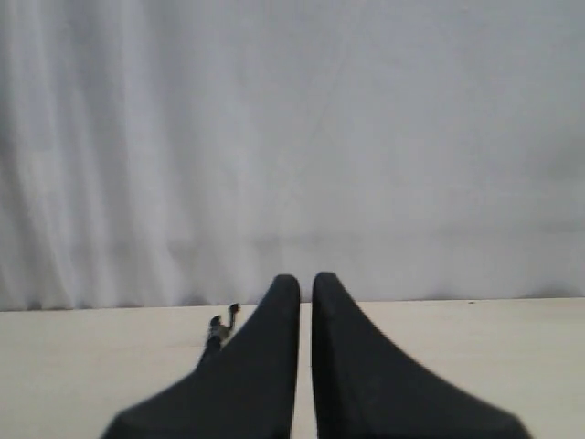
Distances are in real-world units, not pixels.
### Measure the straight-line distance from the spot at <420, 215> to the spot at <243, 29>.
0.219 meters

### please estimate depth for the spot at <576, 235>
0.398 meters

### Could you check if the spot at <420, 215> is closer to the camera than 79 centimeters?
yes

